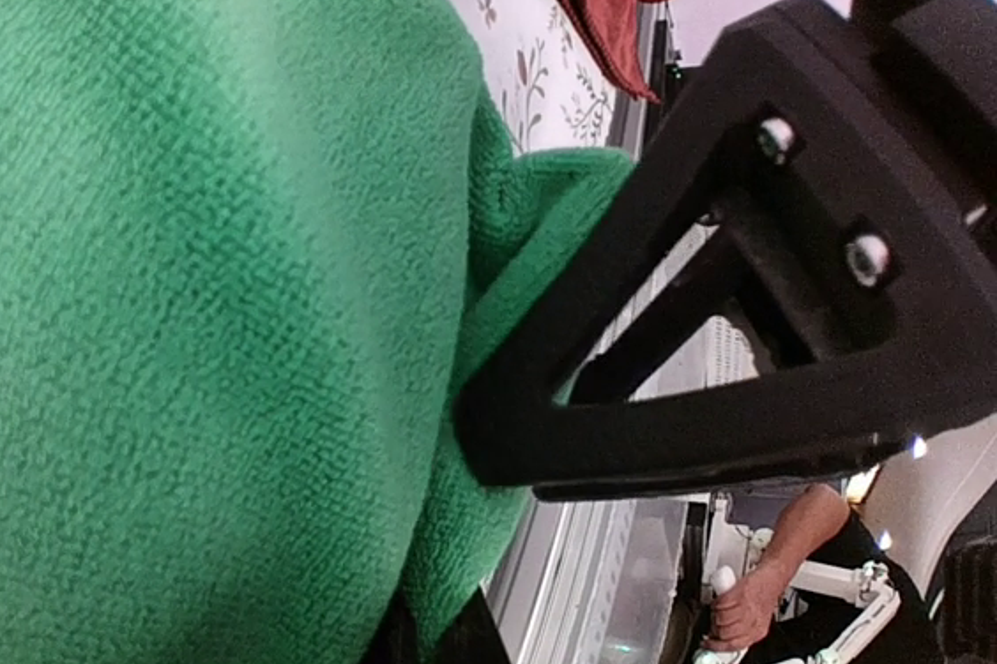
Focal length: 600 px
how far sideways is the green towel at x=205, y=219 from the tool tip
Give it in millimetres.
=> 22 millimetres left.
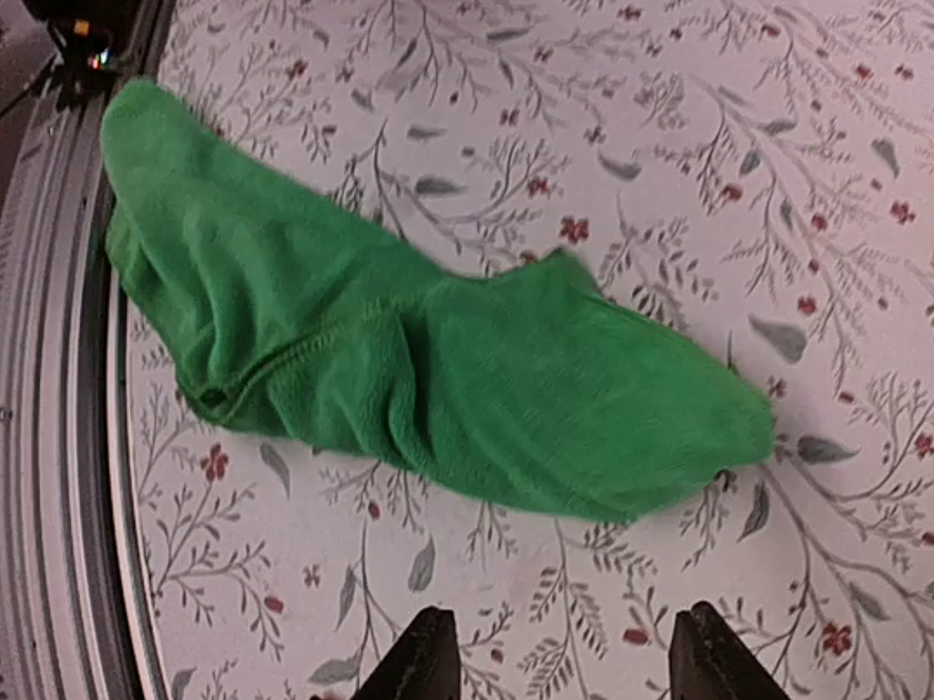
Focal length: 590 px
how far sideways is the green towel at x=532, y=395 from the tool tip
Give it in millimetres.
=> 12 millimetres left.
